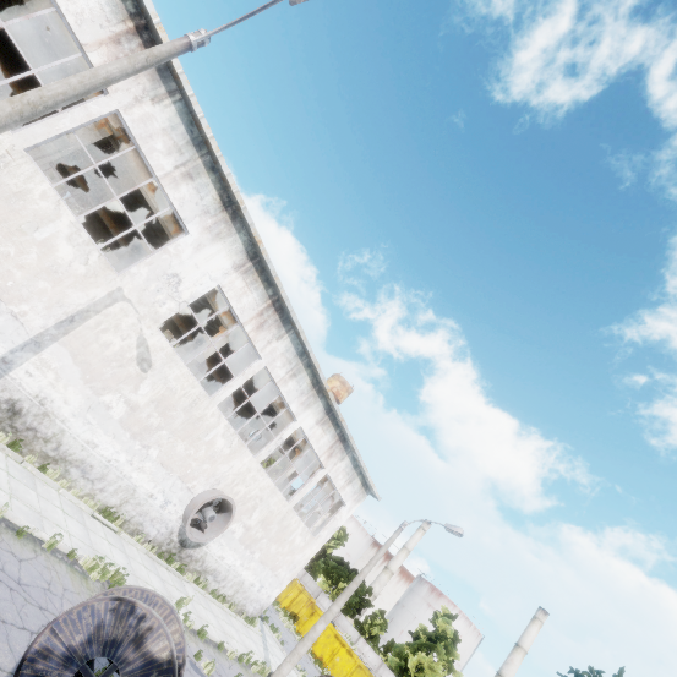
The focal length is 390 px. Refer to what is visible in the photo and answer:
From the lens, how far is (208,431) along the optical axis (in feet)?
50.6

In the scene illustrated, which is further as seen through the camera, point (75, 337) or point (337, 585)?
point (337, 585)

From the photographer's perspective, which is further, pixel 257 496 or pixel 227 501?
pixel 257 496

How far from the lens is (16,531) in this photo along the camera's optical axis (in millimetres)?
8001

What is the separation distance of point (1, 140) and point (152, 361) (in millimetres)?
7008

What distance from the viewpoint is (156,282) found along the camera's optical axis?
1255 cm

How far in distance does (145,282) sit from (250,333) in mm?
4423

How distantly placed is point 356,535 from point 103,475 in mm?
74372

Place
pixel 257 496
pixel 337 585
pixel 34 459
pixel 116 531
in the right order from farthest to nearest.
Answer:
1. pixel 337 585
2. pixel 257 496
3. pixel 116 531
4. pixel 34 459

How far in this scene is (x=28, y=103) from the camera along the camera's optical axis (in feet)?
20.4

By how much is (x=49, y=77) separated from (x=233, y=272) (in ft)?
54.3

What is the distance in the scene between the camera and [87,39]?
9.92m

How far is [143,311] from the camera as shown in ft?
41.1

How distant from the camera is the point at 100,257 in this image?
1132 cm

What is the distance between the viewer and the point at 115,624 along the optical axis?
5.22 metres

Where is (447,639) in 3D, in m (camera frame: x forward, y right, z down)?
(36.22, 10.14, 28.45)

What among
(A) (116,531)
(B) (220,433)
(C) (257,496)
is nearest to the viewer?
(A) (116,531)

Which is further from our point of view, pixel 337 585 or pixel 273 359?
pixel 337 585

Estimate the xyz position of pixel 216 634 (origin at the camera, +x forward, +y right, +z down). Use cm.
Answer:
(1434, -474, 1140)

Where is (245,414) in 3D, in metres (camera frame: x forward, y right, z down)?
(33.53, -8.23, 6.69)

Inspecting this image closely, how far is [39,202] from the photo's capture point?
1007 centimetres

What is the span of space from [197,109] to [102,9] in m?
2.92

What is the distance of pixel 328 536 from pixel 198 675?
1311 cm
